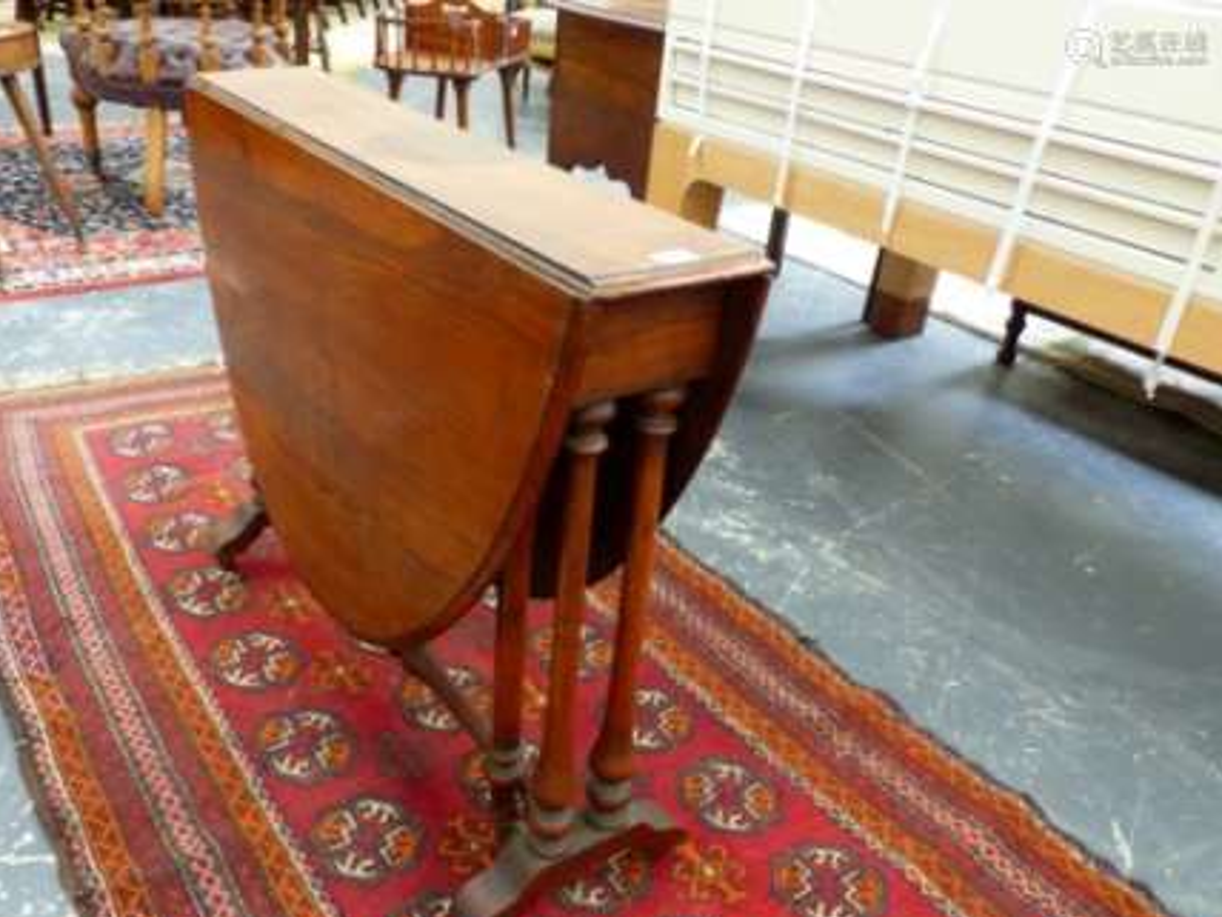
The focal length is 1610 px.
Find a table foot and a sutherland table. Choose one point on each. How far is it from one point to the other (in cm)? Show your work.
Table foot: at (555, 867), depth ~ 189.4 cm
Sutherland table: at (469, 412), depth ~ 167.6 cm
Offset across the image ~ 52.5 cm
Depth offset = 189.4 - 167.6 = 21.8 cm
Distance = sqrt(offset across the image**2 + depth offset**2) = sqrt(52.5**2 + 21.8**2) = 56.8 cm
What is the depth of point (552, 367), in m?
1.543
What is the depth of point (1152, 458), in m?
3.089
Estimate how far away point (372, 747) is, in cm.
216.1
